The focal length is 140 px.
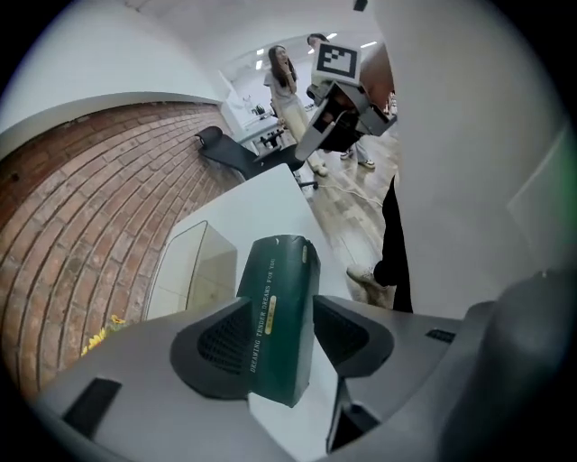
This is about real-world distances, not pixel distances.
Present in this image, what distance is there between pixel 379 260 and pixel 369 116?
2.992 ft

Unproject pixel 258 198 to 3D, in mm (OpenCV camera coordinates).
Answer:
(-83, -92, 386)

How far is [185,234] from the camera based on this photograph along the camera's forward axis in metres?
0.246

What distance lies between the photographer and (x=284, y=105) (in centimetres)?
116.5

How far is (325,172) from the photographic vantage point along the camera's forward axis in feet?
5.126

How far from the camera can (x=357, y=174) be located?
1399mm

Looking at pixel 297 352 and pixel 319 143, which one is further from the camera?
pixel 319 143

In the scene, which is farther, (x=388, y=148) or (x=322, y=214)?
(x=388, y=148)

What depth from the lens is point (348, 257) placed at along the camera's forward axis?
91.4cm

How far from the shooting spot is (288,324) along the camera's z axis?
0.098 metres

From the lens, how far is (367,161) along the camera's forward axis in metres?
1.365

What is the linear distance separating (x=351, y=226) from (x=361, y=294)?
0.534m

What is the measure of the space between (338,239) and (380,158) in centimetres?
134.9

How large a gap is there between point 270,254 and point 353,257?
917 mm

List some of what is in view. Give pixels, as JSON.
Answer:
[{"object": "person", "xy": [287, 85]}]

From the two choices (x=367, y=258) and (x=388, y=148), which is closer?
(x=367, y=258)

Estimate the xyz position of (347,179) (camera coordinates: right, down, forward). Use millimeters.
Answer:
(689, -584, 1413)

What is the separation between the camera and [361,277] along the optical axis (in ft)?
2.439
